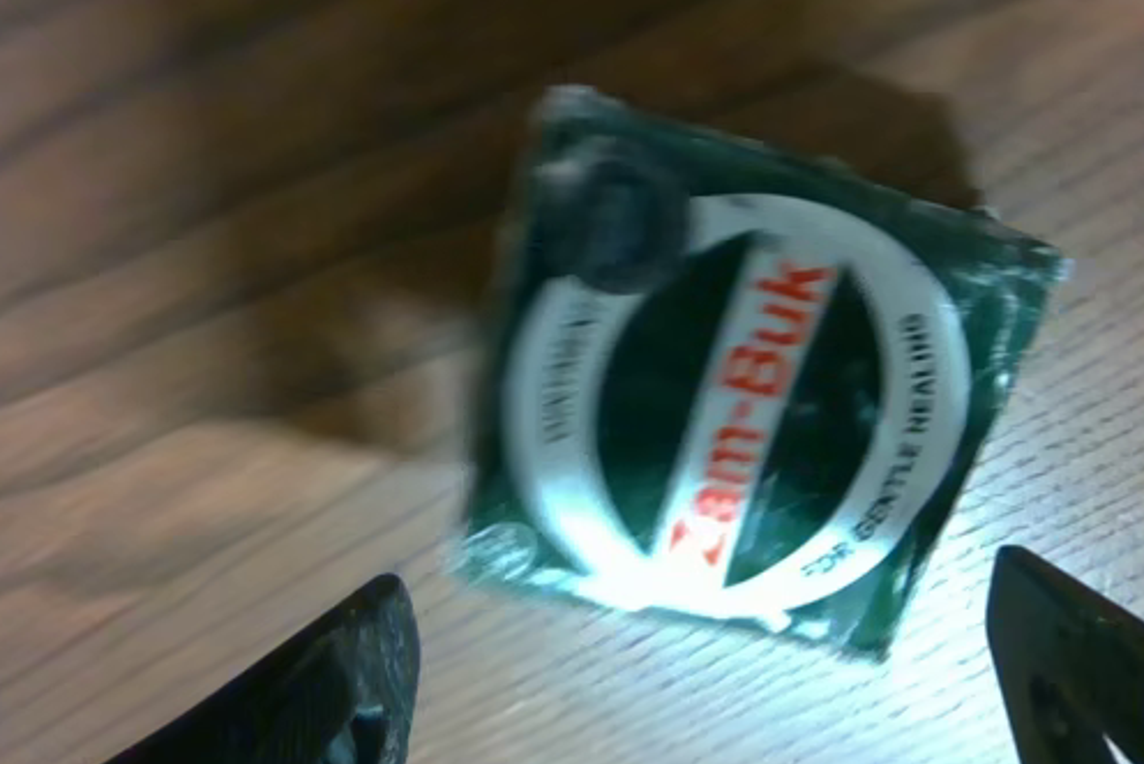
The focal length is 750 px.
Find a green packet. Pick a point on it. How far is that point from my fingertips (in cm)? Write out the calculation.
Where the fingertips would meet: at (681, 632), depth ≈ 9.5 cm
Green packet: at (769, 317), depth ≈ 8.5 cm
Forward = object depth − fingertip depth = 8.5 − 9.5 = -1.0 cm
Right of the fingertips ≈ 1.0 cm
Down from the fingertips ≈ -3.9 cm
Total distance = √(forward² + right² + down²) = √((-1.0)² + 1.0² + (-3.9)²) = 4.1 cm
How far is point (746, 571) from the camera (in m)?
0.093
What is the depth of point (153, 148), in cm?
9.9
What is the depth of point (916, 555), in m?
0.095
